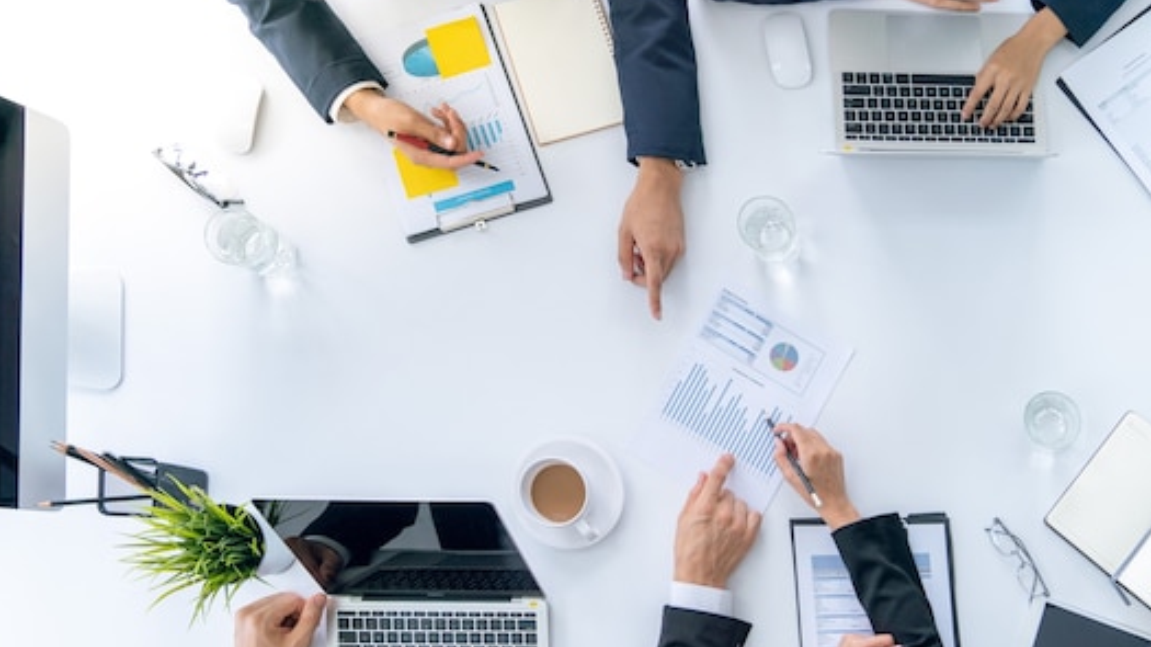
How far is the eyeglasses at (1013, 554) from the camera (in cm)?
136.0
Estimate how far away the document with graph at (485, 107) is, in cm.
142.4
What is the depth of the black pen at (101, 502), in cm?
130.5
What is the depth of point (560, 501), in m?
1.375
